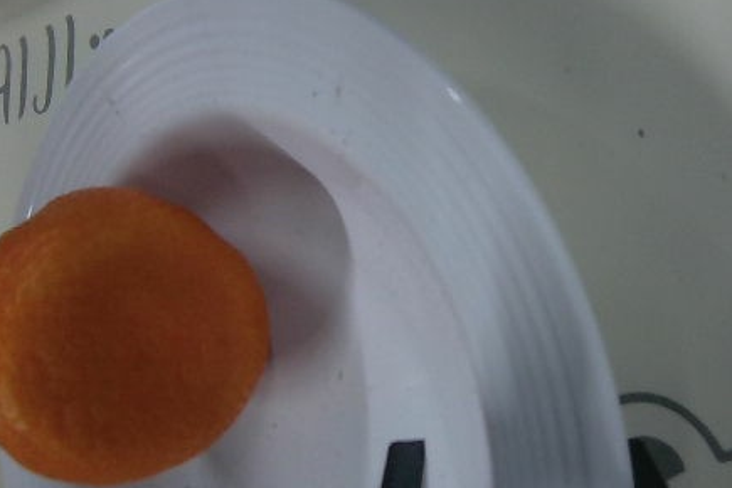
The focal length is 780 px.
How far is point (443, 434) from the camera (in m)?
0.18
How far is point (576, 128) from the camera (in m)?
0.18
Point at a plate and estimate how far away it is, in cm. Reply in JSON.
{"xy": [256, 103], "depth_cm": 16.8}
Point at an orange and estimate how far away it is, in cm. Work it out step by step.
Pixel: (110, 352)
Endpoints: (12, 454), (204, 224)
Apparent size = √((204 − 12)² + (454 − 224)²) = 300 px
True size ≈ 6.5 cm
Depth = focal length × true size ÷ apparent size = 780 × 6.5 ÷ 300 = 16.9 cm
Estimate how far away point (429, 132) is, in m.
0.14
